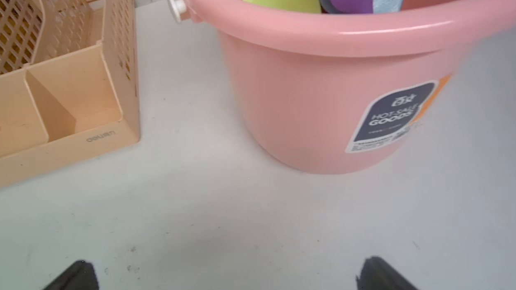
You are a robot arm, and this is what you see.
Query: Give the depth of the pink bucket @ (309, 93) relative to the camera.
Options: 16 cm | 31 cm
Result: 16 cm
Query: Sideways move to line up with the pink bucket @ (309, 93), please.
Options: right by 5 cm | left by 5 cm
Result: right by 5 cm
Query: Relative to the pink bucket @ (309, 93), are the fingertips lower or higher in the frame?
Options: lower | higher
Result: lower
